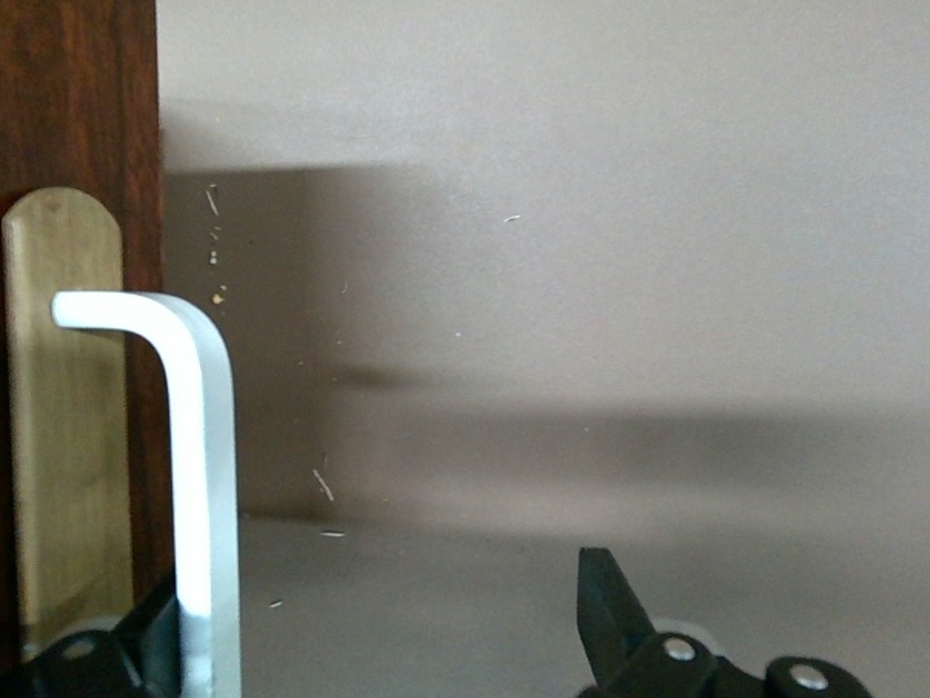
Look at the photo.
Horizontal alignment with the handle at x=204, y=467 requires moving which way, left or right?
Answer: left
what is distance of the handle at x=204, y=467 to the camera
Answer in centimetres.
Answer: 11.7
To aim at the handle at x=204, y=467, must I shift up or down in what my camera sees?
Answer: up
